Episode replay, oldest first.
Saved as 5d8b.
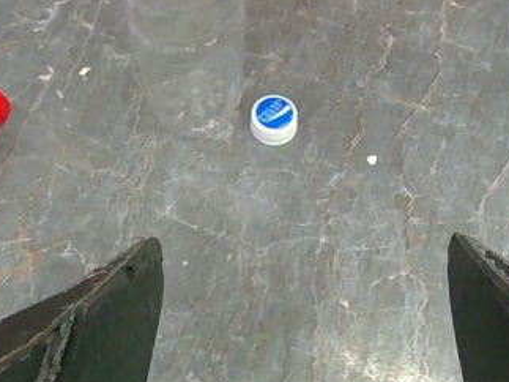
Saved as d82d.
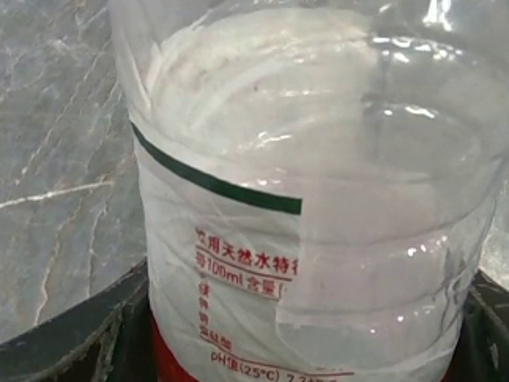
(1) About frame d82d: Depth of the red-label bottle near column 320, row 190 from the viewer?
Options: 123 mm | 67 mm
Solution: 67 mm
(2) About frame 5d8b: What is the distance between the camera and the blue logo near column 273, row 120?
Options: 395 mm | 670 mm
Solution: 395 mm
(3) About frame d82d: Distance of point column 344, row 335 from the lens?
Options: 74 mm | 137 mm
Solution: 74 mm
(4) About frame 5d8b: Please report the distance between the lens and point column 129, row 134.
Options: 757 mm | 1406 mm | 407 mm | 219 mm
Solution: 407 mm
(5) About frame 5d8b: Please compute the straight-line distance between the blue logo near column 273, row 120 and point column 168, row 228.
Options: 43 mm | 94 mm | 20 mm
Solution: 94 mm
